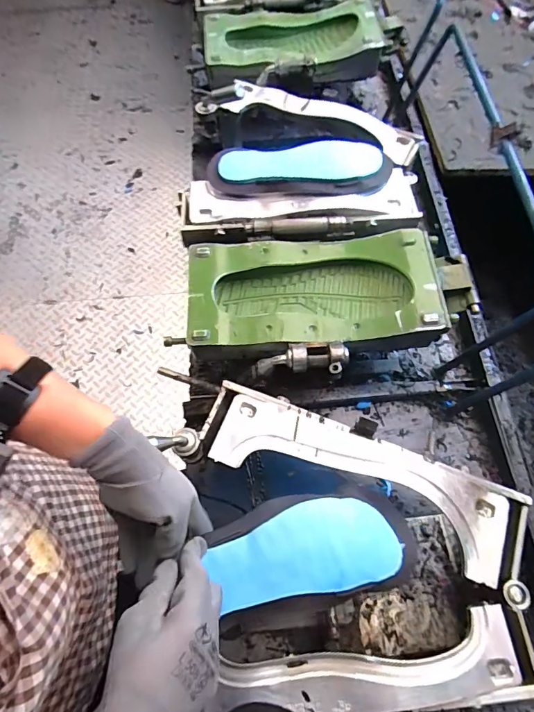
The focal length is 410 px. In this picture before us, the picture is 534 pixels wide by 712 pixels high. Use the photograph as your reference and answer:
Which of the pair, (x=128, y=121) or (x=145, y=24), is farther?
(x=145, y=24)

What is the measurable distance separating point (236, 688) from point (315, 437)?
261 millimetres

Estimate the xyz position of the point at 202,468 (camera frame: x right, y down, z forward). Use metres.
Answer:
(-0.102, 0.177, 0.641)

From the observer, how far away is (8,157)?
1825 mm

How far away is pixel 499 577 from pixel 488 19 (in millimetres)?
1378

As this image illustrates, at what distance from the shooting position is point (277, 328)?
55.0 cm

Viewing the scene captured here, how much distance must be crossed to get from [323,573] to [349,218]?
1.576 ft

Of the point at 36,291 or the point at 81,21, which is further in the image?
the point at 81,21

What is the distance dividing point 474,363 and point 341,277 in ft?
0.93

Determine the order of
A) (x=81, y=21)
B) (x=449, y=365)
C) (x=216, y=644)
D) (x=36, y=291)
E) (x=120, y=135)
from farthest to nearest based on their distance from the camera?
(x=81, y=21), (x=120, y=135), (x=36, y=291), (x=449, y=365), (x=216, y=644)

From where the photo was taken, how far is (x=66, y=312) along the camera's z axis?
1515 mm

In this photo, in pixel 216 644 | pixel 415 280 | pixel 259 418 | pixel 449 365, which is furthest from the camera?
pixel 449 365

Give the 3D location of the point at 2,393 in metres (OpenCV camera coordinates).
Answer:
(-0.218, 0.031, 0.336)

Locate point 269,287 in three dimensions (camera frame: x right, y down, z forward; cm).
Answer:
(0.4, -10.4, 62.1)

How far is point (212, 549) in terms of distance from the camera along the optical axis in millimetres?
426

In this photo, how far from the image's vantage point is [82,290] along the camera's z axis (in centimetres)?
154.2

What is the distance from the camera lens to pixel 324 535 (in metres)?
0.43

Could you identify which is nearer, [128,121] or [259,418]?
[259,418]

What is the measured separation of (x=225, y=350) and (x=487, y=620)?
0.42m

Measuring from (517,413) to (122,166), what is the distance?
1825 mm

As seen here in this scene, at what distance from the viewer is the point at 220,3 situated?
874mm

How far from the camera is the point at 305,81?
79.7cm

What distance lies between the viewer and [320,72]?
0.78 metres
